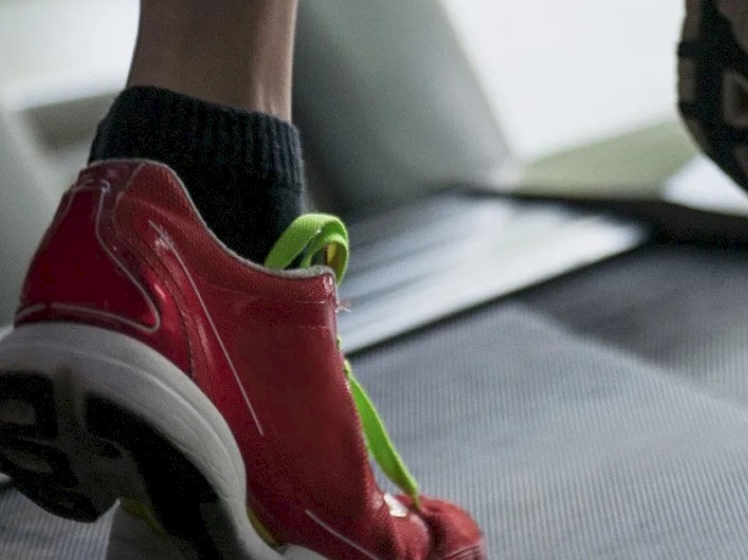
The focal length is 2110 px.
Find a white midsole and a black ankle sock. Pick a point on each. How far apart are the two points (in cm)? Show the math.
White midsole: pixel (227, 478), depth ≈ 89.8 cm
Black ankle sock: pixel (214, 160), depth ≈ 92.5 cm
Offset across the image ≈ 13.8 cm
Depth offset = 92.5 - 89.8 = 2.7 cm
Total distance = √(offset across the image² + depth offset²) = √(13.8² + 2.7²) = 14.1 cm
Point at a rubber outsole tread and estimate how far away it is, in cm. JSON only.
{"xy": [100, 492], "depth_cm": 89.7}
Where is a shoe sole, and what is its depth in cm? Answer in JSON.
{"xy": [188, 488], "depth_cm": 88.8}
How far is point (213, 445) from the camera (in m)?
0.890
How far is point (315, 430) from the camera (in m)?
0.951
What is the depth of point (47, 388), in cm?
85.5
